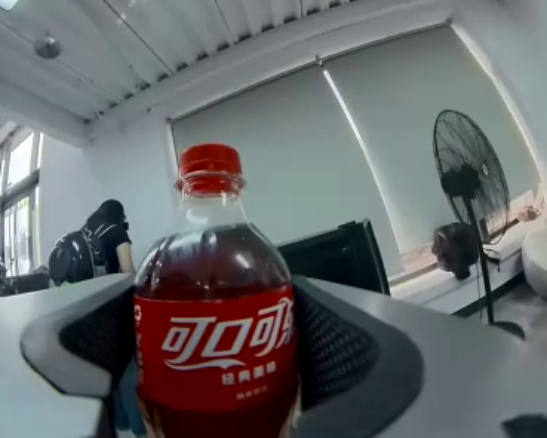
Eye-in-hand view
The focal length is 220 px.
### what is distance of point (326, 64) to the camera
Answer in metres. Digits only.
1.939

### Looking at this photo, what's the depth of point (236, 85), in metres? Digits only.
1.961

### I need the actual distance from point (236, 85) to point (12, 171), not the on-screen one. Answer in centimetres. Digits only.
545.2

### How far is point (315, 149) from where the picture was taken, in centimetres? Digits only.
195.7

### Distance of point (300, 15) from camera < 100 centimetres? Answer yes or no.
no

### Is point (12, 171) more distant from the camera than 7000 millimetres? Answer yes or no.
no

